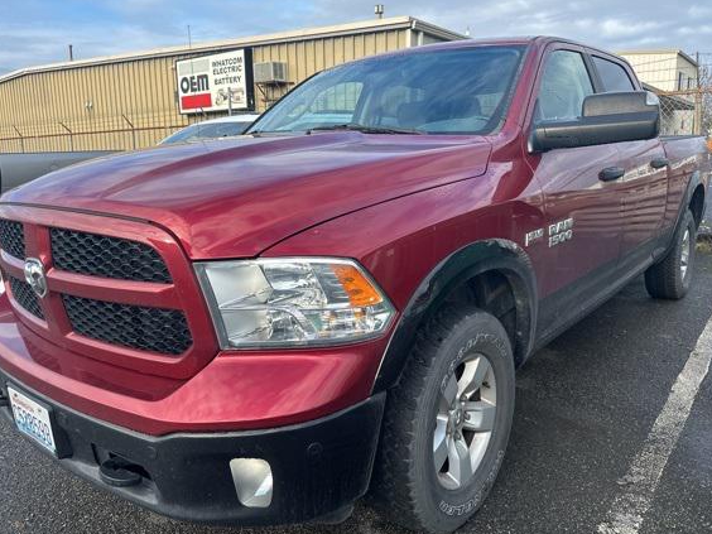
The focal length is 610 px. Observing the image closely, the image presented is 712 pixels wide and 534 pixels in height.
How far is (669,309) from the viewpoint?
193 inches

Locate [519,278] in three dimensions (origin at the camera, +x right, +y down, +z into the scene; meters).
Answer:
(0.65, 0.04, 2.41)

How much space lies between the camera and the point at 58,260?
1878 millimetres

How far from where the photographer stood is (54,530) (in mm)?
2309

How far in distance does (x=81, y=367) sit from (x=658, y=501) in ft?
7.18

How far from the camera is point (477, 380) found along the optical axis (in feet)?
7.32

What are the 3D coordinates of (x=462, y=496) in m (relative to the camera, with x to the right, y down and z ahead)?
(0.38, 0.82, 2.18)

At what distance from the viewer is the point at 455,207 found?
203 cm

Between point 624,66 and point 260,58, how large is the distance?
43.9 feet

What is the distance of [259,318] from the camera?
5.33 feet

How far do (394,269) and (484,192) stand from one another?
634 mm

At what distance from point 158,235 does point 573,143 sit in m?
1.74

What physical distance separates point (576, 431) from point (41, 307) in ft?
7.92

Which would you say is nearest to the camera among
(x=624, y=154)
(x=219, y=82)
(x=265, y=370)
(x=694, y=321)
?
(x=265, y=370)

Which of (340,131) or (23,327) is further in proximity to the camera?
(340,131)

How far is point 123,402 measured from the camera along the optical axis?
1.71 meters

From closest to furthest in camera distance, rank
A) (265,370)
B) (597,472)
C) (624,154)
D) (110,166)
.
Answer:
1. (265,370)
2. (110,166)
3. (597,472)
4. (624,154)

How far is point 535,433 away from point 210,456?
1867 millimetres

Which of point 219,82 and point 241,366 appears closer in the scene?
point 241,366

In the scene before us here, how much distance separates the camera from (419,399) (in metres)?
1.85

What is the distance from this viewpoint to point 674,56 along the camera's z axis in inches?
1275

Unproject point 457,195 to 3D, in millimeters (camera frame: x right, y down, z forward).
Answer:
(348, -247, 2073)
